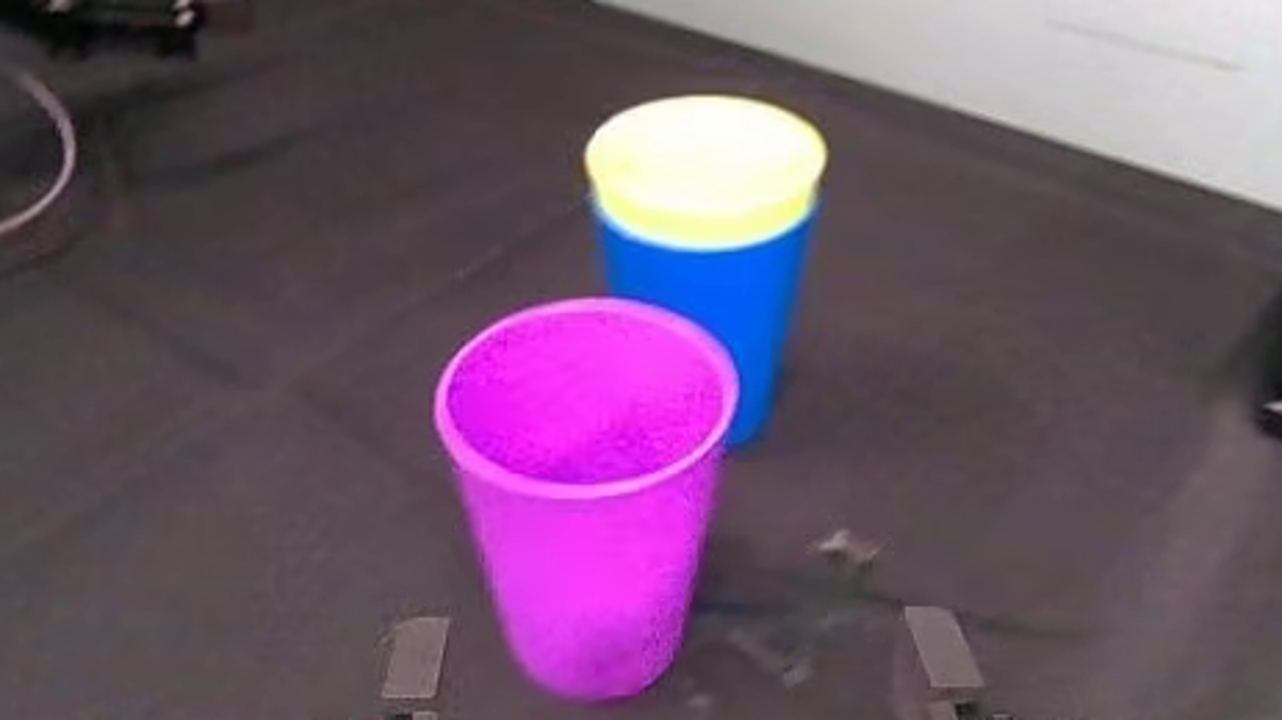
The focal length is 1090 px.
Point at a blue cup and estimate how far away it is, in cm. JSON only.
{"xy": [740, 294], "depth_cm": 29.0}
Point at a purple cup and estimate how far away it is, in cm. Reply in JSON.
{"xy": [585, 414], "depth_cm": 27.3}
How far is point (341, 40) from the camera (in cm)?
60.8
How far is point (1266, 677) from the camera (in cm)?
26.7
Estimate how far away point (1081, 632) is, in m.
0.278
